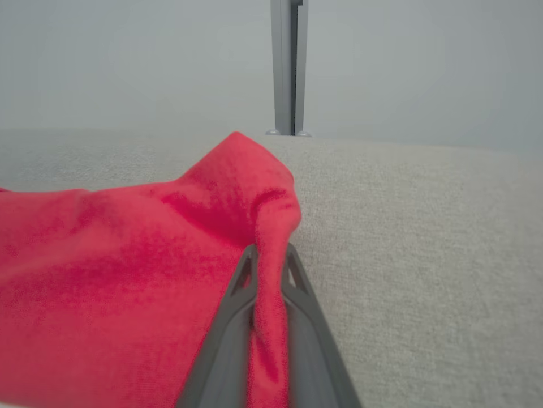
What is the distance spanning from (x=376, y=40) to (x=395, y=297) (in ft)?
1.706

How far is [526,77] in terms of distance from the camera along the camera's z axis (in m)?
0.492

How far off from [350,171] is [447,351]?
0.518 feet

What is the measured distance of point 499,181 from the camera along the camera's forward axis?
23.1 cm

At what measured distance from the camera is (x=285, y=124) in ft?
2.103

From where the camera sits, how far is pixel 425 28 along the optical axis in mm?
489

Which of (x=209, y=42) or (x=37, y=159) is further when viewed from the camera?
(x=209, y=42)

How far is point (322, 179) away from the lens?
23.0 cm

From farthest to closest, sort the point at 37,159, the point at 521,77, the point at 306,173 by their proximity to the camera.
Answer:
the point at 521,77 → the point at 37,159 → the point at 306,173

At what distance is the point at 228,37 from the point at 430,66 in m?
0.378

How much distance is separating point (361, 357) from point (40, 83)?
945 millimetres

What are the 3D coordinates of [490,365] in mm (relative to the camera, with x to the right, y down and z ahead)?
(89, 66, 108)

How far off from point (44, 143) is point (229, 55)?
1.274 ft

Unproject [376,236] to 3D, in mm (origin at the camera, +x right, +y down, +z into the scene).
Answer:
(64, 20, 170)

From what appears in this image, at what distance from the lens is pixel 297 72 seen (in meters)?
0.573

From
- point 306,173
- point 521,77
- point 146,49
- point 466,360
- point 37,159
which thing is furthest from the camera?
point 146,49

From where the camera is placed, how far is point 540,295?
13.6 cm

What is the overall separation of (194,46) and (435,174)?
54.2cm

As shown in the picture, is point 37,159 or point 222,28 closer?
point 37,159

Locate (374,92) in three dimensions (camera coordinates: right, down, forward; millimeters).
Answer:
(199, -215, 560)

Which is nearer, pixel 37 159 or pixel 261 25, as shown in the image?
pixel 37 159

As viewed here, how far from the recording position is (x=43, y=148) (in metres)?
0.313

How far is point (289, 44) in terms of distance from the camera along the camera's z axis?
558 mm
